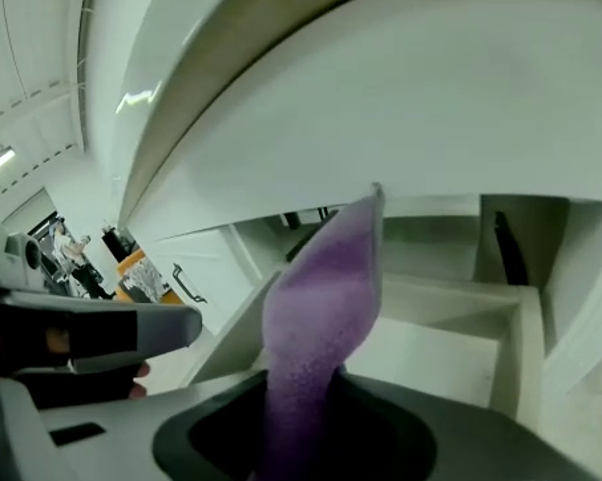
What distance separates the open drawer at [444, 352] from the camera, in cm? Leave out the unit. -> 12.9
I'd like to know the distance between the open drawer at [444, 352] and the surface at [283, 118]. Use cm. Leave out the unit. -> 20.2
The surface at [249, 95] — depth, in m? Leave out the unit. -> 0.097
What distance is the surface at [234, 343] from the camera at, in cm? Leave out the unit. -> 18.2
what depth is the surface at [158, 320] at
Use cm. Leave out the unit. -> 8.4
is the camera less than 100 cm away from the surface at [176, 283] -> yes
